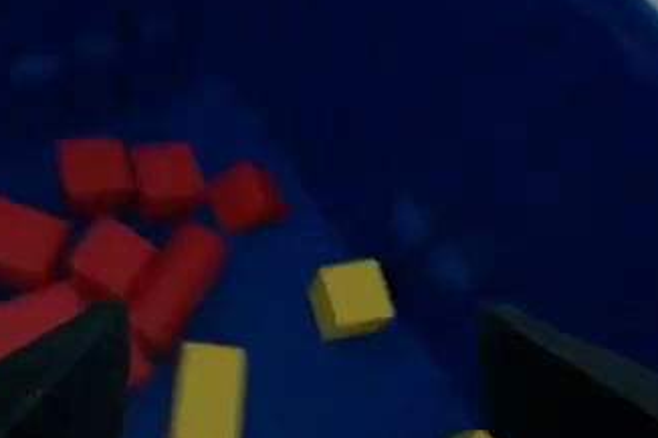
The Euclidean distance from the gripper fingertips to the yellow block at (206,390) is twenty centimetres.
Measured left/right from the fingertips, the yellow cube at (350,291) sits four centimetres to the right.
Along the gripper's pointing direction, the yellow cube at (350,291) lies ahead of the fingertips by nineteen centimetres.
